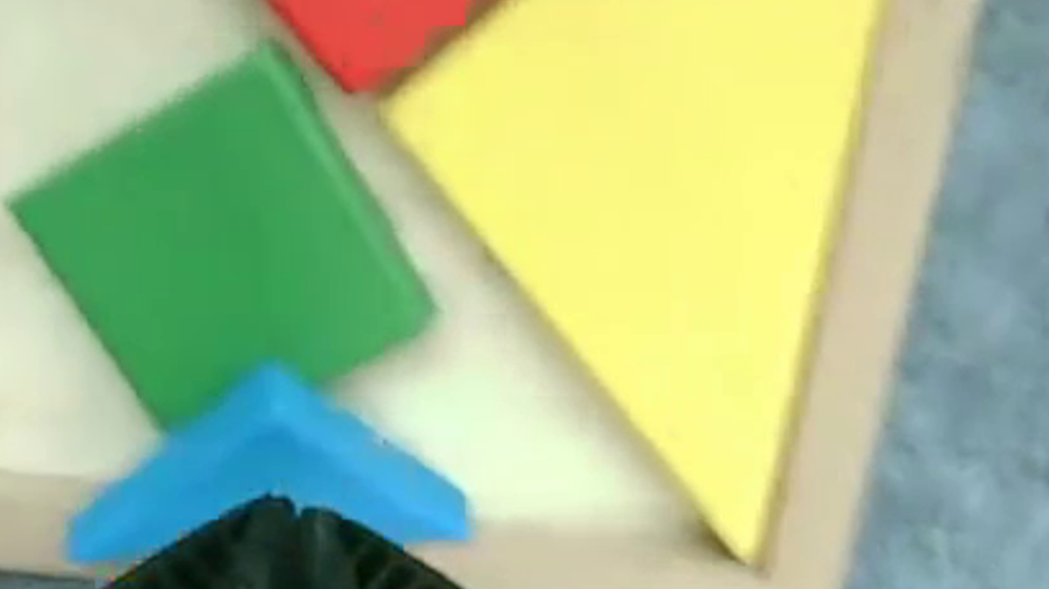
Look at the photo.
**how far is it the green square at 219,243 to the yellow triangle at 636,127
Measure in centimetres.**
4.6 cm

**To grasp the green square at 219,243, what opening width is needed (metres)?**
0.034 m

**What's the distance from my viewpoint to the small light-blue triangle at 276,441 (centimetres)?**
12.8 cm

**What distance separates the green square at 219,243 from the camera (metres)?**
0.126 m

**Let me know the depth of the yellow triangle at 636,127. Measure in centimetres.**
12.0 cm

